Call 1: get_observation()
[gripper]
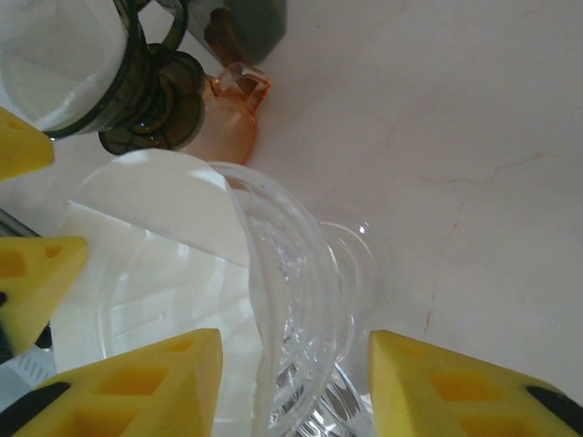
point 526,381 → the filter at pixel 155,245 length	13.0 cm.
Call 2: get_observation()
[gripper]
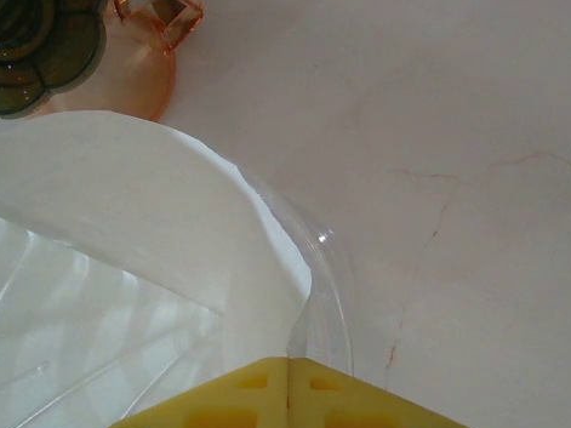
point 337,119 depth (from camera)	29.4 cm.
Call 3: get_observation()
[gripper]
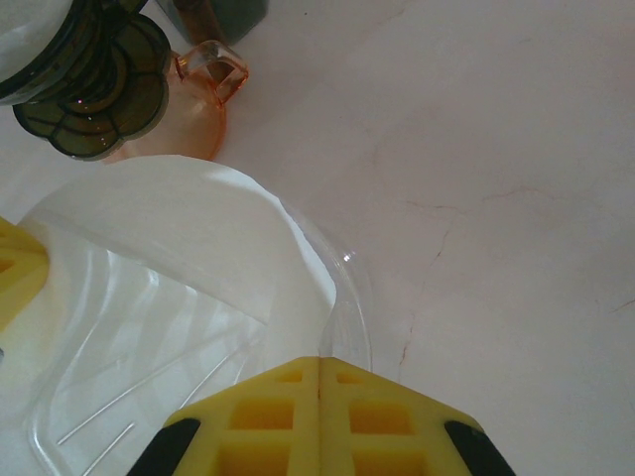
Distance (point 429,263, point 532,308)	7.7 cm.
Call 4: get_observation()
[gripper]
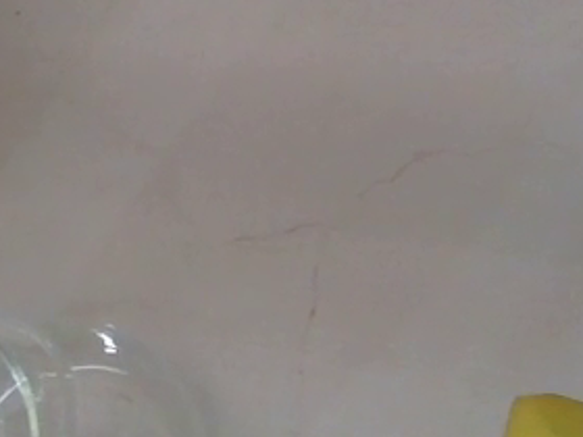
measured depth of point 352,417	30.9 cm.
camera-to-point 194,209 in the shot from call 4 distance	34.6 cm.
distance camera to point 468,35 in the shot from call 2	28.9 cm.
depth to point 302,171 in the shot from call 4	34.4 cm.
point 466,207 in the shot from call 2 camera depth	28.1 cm.
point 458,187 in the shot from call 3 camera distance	28.4 cm.
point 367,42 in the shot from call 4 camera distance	35.8 cm.
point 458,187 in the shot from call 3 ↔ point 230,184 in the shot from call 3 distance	22.2 cm.
